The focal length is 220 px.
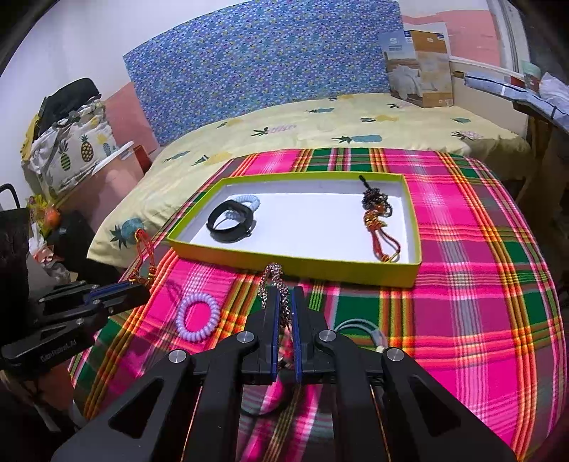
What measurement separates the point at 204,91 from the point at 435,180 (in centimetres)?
142.2

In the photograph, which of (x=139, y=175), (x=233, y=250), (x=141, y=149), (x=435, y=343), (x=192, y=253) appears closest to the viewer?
(x=435, y=343)

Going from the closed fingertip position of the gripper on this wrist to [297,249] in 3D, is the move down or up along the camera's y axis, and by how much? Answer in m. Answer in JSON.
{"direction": "up", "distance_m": 0.025}

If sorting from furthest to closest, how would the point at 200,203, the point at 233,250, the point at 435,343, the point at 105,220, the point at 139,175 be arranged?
the point at 139,175 → the point at 105,220 → the point at 200,203 → the point at 233,250 → the point at 435,343

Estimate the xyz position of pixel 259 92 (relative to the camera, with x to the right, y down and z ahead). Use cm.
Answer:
(-15.1, -94.6, 118.0)

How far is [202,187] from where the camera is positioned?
41.3 cm

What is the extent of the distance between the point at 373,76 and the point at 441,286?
160.5cm

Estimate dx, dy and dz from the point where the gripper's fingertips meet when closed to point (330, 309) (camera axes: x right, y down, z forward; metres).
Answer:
(0.039, 0.023, 0.047)

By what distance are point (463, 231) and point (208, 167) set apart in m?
0.725

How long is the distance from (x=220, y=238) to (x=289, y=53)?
139.1 cm

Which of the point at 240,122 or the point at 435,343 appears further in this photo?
the point at 240,122

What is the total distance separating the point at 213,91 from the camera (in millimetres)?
1132

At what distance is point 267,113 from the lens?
3.804 feet

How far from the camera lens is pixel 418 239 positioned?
16.2 cm

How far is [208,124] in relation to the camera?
1276 millimetres

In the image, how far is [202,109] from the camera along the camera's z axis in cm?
120.2

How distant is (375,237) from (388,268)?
0.062 m

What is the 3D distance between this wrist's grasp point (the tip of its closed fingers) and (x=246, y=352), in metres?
0.060

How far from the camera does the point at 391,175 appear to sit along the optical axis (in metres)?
0.248

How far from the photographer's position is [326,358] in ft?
0.233

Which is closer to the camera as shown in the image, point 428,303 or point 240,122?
point 428,303

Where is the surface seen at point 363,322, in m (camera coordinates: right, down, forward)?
(0.065, 0.068, 0.158)

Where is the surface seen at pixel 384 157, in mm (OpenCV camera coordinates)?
(185, -148, 350)

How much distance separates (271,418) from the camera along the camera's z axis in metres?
0.117

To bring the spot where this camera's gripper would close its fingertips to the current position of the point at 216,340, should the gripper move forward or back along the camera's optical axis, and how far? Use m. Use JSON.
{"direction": "forward", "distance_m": 0.044}

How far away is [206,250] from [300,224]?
113 millimetres

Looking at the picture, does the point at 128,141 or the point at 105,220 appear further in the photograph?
the point at 128,141
